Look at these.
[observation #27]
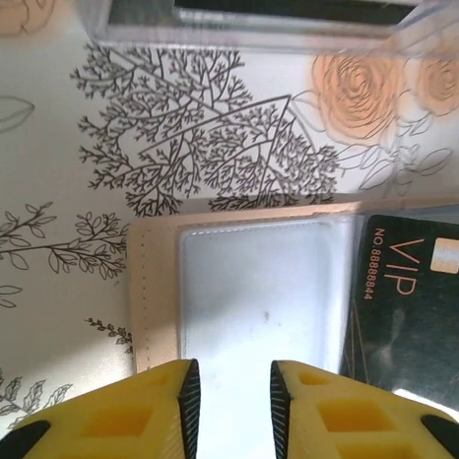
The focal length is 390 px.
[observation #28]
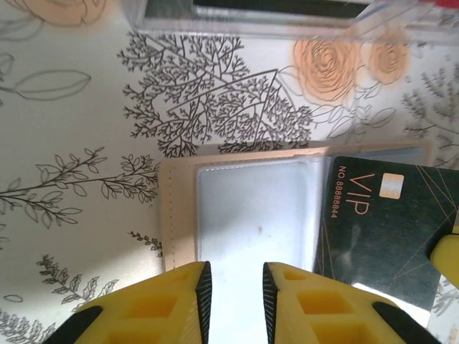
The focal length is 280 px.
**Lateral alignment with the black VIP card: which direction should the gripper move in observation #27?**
right

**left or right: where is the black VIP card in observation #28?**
right

